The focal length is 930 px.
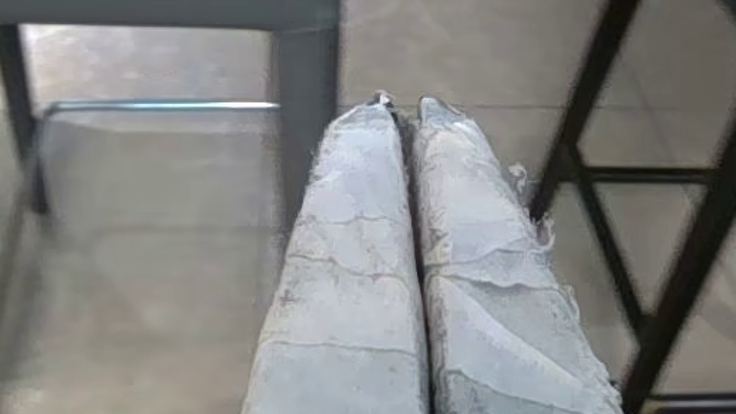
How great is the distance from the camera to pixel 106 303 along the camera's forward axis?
1111 mm

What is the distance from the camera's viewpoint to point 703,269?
0.80m

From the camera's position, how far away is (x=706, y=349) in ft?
3.66

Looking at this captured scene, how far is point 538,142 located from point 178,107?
0.54 meters

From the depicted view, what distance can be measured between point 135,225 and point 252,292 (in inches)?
7.80

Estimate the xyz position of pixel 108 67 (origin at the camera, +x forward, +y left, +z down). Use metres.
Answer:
(1.498, 0.430, -0.231)

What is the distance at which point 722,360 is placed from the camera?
1102 millimetres

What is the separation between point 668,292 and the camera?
82.1 centimetres

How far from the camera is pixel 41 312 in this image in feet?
3.58

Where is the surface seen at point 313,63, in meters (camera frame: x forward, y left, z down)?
(0.638, 0.039, -0.100)

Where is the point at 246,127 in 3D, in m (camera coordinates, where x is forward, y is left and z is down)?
(1.393, 0.186, -0.121)

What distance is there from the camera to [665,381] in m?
1.08

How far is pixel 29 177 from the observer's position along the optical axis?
3.463 feet

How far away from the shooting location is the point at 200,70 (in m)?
1.50

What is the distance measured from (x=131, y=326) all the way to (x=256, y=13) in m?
0.59
